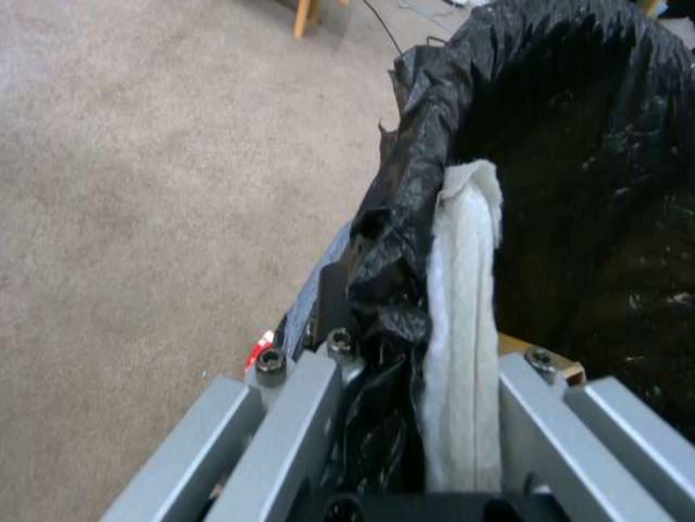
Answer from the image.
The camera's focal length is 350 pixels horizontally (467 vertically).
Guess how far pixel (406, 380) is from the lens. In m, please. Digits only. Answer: 0.094
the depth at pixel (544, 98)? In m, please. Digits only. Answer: 0.148
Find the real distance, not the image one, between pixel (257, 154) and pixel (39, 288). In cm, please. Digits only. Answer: 44.9
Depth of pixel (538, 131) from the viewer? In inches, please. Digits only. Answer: 6.3
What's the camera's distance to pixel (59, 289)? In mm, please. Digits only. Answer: 508
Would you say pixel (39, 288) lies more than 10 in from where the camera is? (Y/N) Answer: Y
